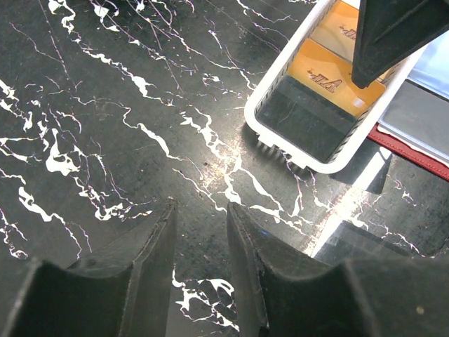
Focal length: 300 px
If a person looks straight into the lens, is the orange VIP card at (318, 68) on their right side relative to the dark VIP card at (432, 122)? Yes.
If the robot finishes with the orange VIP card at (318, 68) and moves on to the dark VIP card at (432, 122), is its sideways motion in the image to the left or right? Right.
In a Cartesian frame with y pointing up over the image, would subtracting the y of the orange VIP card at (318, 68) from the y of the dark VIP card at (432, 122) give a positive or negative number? Negative.
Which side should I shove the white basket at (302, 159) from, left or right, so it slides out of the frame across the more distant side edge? Right.
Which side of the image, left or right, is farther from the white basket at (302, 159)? Left.
